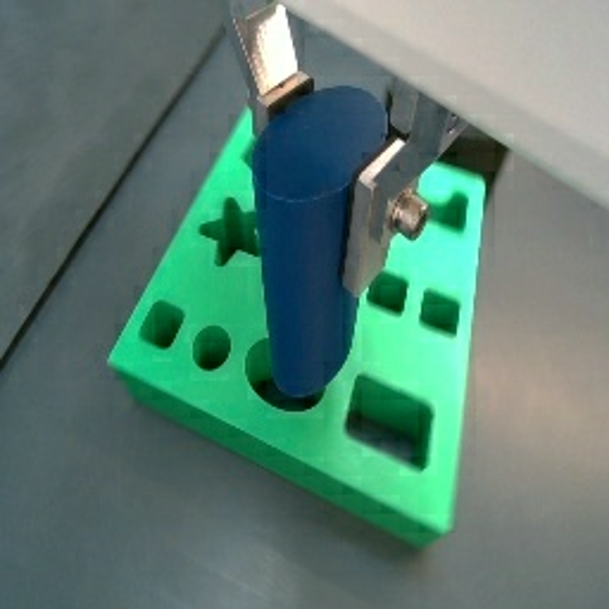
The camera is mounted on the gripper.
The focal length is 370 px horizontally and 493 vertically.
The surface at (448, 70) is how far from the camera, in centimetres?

6.5 cm, roughly.

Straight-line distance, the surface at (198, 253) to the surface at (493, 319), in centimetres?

Best guess: 25.4 cm.

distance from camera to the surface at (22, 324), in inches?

12.5 in from the camera.

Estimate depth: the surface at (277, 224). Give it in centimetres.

Roughly 12.1 cm.

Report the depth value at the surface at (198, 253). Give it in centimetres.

Close to 29.1 cm.

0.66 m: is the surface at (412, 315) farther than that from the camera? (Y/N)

N

